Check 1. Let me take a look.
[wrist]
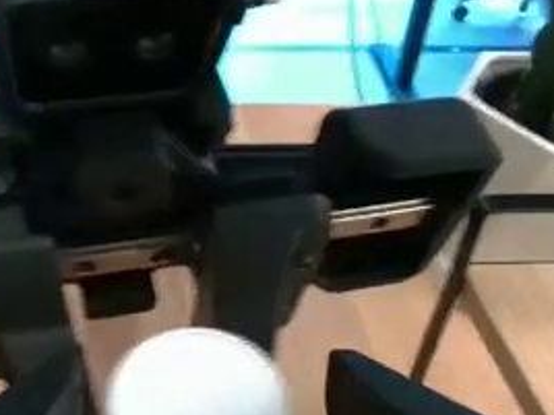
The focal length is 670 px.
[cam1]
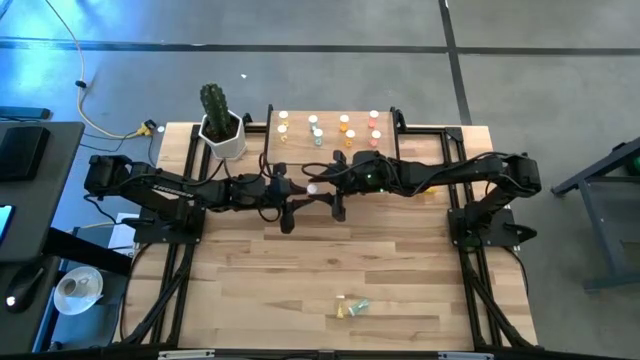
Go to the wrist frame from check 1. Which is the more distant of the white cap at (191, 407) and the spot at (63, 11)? spot at (63, 11)
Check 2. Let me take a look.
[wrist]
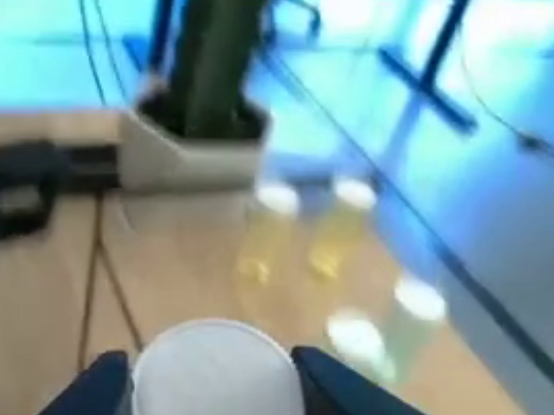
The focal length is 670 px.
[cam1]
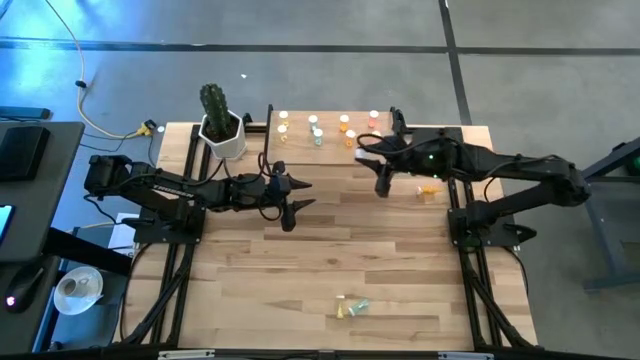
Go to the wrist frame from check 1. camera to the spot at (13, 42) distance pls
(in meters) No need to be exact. 0.12
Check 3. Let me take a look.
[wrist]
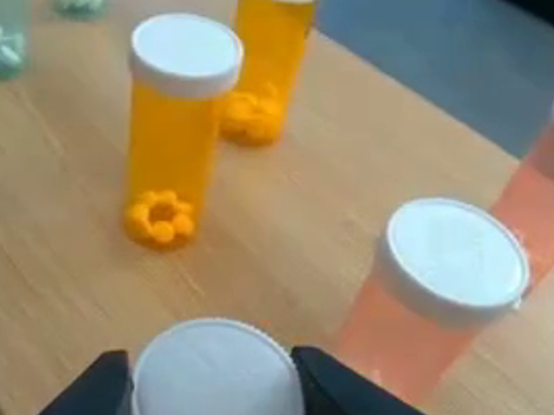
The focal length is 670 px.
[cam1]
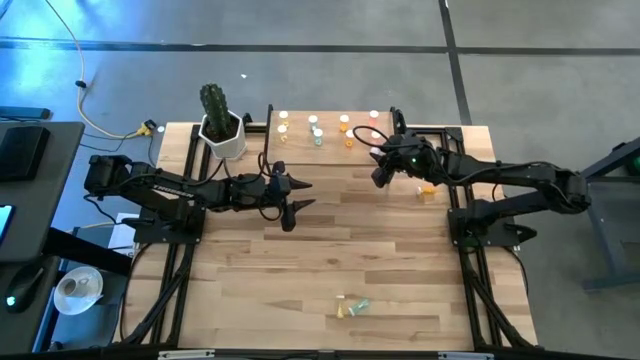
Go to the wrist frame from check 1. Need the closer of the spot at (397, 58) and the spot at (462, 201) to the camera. spot at (462, 201)
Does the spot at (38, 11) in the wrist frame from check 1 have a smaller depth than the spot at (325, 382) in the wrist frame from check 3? nope
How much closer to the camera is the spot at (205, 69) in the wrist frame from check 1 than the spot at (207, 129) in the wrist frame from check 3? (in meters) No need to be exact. 0.03
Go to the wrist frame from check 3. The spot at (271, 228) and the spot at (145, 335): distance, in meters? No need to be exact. 0.06
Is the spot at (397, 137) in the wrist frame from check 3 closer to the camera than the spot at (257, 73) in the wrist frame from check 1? yep
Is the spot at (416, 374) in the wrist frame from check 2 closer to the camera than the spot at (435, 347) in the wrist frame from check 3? nope
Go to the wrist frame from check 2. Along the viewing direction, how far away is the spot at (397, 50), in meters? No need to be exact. 3.70
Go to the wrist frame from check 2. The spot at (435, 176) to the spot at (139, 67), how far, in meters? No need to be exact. 1.31
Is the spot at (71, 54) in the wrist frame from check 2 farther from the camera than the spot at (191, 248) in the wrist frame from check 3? yep
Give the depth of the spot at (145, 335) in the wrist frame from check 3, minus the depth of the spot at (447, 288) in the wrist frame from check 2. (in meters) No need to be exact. -2.01
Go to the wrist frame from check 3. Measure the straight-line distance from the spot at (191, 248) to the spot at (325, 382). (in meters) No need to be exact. 0.11
